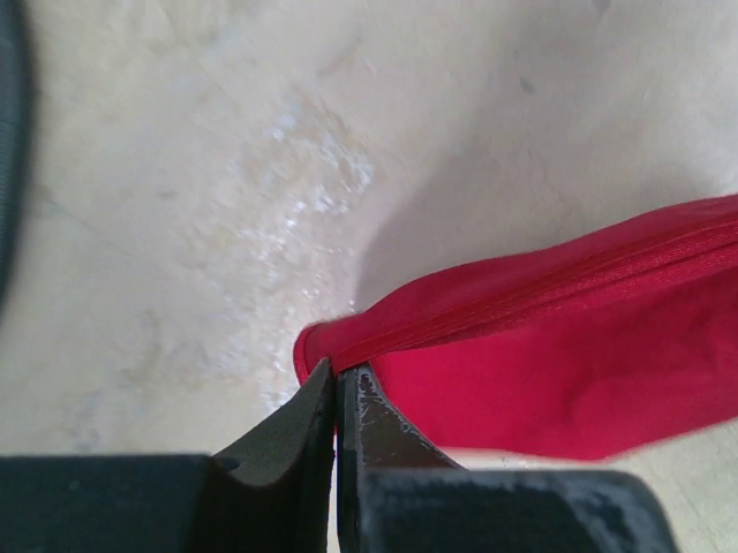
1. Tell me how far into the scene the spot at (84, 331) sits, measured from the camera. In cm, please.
37.2
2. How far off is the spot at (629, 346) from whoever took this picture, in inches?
11.3
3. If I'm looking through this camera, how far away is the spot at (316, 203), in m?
0.323
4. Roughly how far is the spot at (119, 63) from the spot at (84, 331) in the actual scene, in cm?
19.4
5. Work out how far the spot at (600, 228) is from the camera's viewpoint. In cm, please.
29.4
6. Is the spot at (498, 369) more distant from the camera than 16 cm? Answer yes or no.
Yes.
